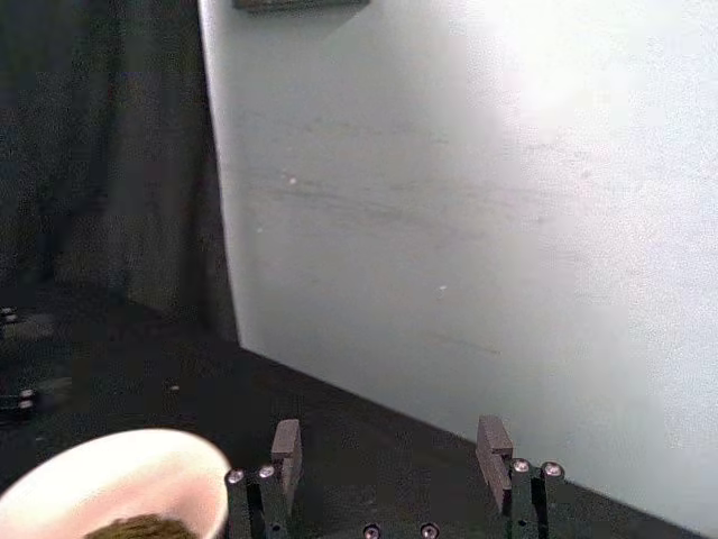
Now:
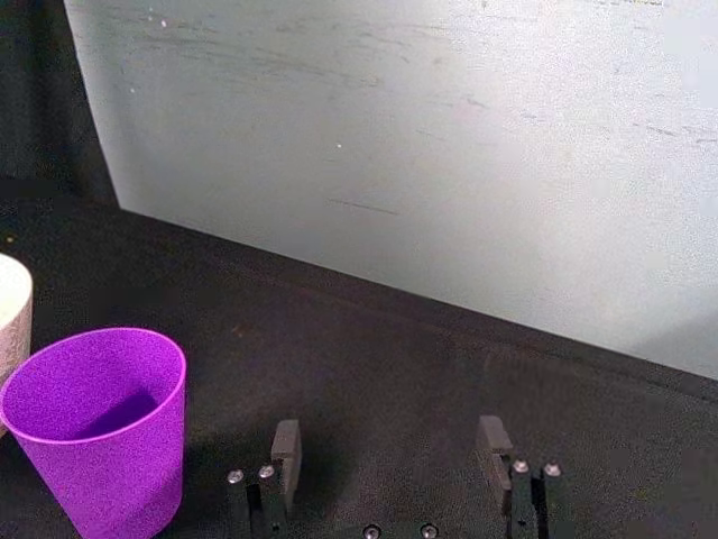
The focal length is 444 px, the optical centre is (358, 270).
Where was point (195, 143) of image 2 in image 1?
[309, 276]
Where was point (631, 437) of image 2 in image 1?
out of view
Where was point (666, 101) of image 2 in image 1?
out of view
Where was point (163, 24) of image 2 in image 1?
[292, 181]
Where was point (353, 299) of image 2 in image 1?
[476, 469]
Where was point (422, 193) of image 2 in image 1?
[524, 336]
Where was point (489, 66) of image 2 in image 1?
[592, 227]
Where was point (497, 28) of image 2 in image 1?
[599, 196]
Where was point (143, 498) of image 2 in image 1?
out of view
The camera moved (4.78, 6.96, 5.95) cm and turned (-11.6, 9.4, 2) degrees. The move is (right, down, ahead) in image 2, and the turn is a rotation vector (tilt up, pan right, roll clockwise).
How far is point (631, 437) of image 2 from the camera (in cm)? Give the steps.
Match in image 1: out of view, so can't triangulate
Depth by eye: about 29.3 cm
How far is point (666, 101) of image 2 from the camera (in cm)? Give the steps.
Match in image 1: out of view, so can't triangulate
Depth by eye: about 52.0 cm
